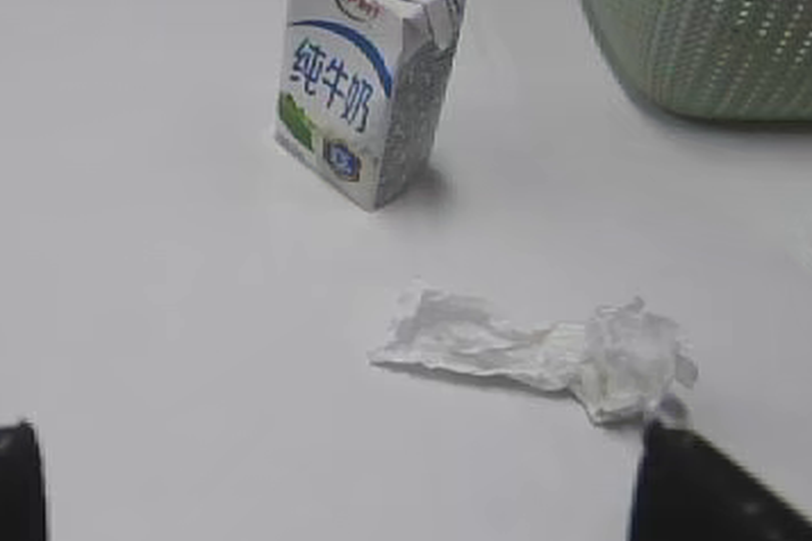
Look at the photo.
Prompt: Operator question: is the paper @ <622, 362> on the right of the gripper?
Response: Yes

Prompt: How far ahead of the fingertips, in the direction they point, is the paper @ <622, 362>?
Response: 235 millimeters

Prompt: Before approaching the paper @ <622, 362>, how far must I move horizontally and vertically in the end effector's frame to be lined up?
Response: Right by 101 millimeters, down by 111 millimeters

